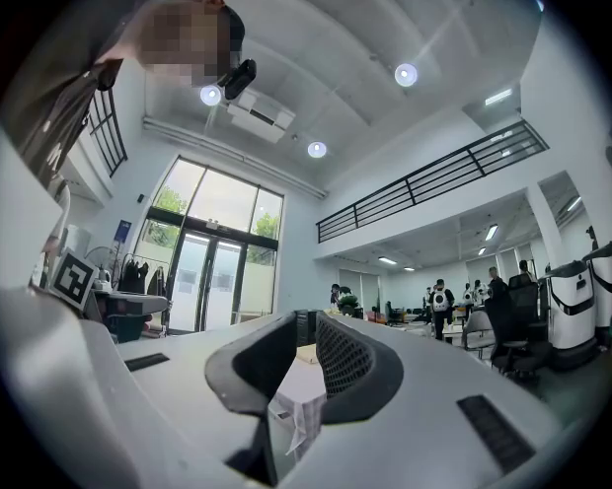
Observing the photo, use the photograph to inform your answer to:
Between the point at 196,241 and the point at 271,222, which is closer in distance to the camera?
the point at 196,241

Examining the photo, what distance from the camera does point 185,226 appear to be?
2969mm

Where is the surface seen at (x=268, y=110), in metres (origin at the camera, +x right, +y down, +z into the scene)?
(-0.848, -3.007, 2.625)

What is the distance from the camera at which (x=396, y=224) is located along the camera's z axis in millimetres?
2772

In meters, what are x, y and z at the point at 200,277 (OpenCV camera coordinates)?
(-2.407, 0.768, 2.994)

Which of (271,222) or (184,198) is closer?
(184,198)

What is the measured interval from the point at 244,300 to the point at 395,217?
13.012 ft

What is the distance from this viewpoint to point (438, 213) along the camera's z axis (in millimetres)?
2102

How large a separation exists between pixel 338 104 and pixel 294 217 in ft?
12.149

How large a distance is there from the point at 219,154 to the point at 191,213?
1.843 metres

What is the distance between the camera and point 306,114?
3.578 m

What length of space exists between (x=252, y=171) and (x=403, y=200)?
164.60 inches

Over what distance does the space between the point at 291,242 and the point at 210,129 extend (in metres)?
4.237

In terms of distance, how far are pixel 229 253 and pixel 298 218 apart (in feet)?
7.887

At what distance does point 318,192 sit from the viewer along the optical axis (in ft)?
17.020

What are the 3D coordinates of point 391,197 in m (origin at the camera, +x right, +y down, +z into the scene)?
(2.025, -1.108, 3.158)

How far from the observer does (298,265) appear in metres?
4.378

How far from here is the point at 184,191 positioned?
3.131 meters

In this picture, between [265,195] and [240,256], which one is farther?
[265,195]

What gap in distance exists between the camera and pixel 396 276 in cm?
674.2

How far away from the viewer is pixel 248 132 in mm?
3842
